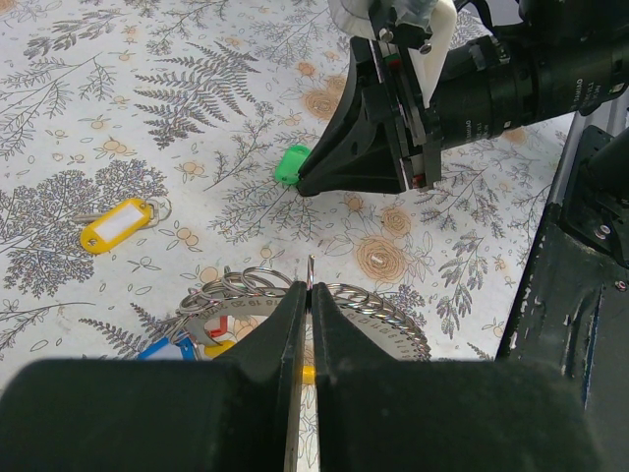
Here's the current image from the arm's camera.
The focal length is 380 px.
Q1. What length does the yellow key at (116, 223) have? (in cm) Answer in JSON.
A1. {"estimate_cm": 4.9}

